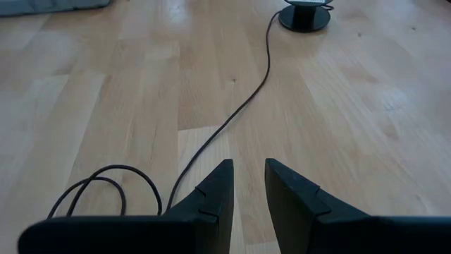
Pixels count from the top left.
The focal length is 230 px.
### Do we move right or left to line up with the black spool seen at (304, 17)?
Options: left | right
right

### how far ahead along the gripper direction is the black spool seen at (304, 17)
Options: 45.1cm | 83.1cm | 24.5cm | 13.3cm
24.5cm

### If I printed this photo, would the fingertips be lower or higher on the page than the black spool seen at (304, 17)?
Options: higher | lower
lower

